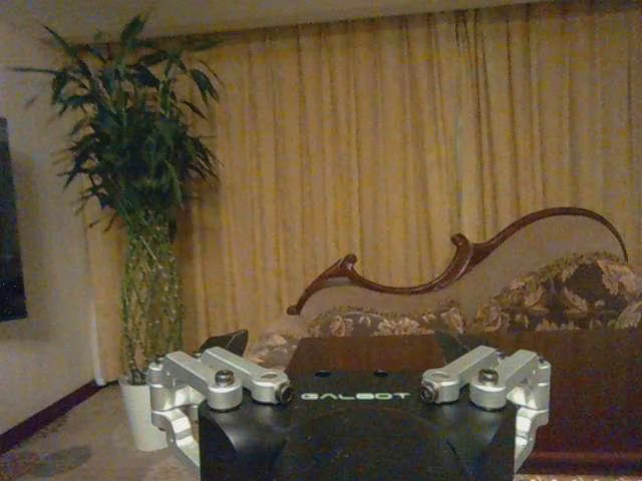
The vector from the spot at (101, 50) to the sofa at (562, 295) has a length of 3.02 m.
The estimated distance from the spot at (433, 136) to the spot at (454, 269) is 0.92 m.
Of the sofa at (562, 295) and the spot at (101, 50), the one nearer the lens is the sofa at (562, 295).
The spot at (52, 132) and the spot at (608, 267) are 3.11 m apart.
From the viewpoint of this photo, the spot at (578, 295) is 1.68 m away.
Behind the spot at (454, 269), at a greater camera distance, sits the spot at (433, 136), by 0.45 m.
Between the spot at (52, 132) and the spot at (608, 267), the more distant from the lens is the spot at (52, 132).
